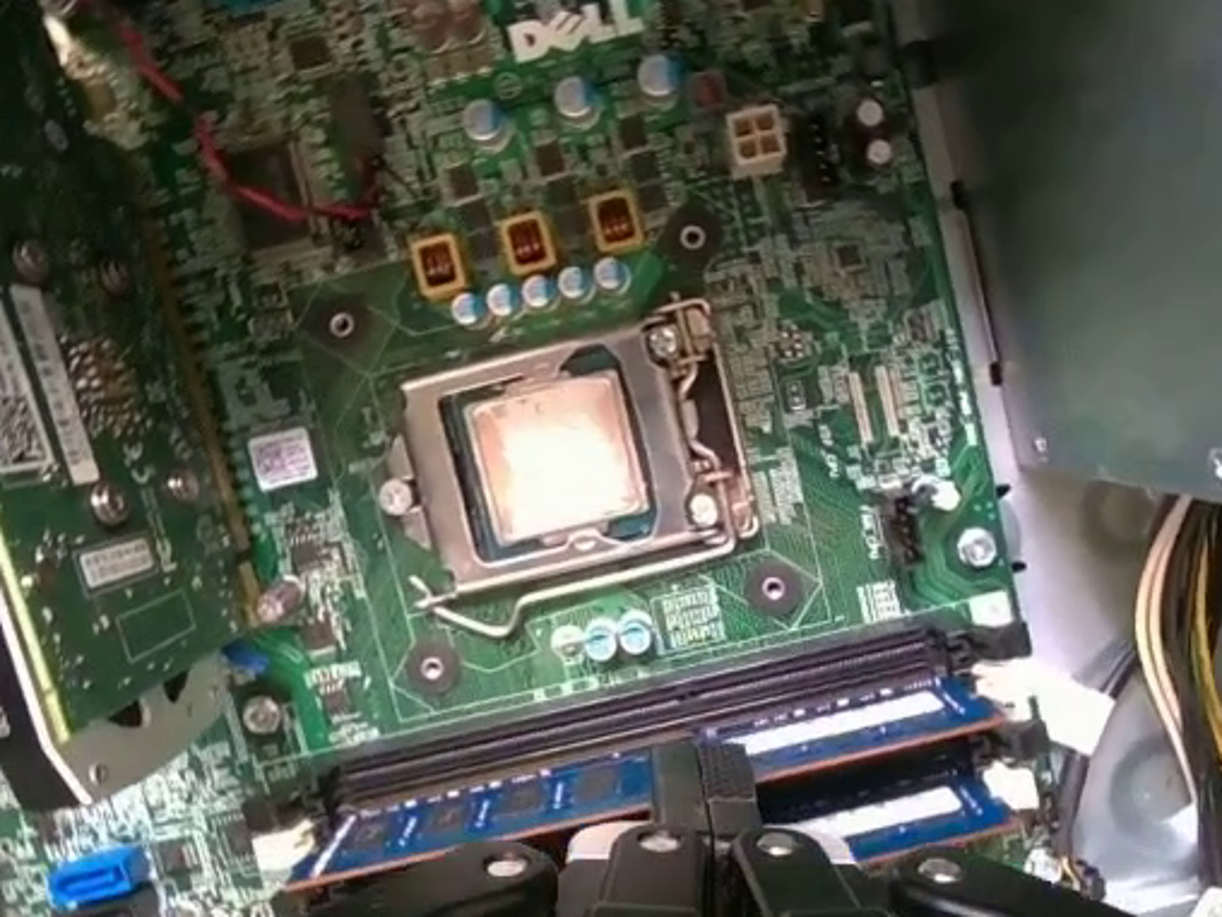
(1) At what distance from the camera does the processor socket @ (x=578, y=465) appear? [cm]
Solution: I'd say 19.6 centimetres.
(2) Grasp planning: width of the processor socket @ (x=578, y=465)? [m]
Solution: I'd say 0.051 metres.
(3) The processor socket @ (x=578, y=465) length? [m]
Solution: 0.073 metres or so.
